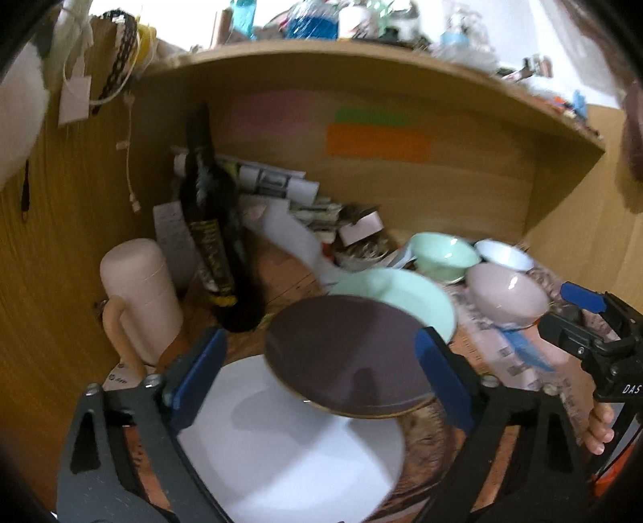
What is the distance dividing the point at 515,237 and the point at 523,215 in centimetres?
6.3

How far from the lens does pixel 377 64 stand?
206 millimetres

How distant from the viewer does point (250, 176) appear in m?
0.32

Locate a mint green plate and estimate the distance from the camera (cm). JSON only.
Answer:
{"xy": [402, 296], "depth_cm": 38.2}

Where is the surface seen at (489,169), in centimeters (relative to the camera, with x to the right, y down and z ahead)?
(37.8, -20.2, 43.2)

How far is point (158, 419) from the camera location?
48 millimetres

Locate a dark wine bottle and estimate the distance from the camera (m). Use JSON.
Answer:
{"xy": [213, 237], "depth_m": 0.251}

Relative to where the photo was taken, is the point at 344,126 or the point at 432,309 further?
the point at 344,126

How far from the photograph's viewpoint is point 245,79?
0.29 metres

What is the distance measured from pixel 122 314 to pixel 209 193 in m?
0.16

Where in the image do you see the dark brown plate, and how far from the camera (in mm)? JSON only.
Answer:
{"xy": [348, 356], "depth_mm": 249}

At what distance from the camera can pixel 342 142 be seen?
0.42m

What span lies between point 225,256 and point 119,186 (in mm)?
166

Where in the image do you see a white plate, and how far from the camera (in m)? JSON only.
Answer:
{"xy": [297, 447], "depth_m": 0.173}

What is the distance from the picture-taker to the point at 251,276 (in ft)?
1.03

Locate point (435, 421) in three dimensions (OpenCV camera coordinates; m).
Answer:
(0.114, 0.161, 0.188)

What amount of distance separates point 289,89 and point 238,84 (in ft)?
0.32

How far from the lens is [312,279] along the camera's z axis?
1.150 feet

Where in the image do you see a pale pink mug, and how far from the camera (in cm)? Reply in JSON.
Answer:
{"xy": [139, 298], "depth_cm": 19.8}

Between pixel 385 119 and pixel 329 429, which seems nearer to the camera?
pixel 329 429

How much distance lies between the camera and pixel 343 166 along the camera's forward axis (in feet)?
1.46

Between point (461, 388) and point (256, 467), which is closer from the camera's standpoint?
point (461, 388)
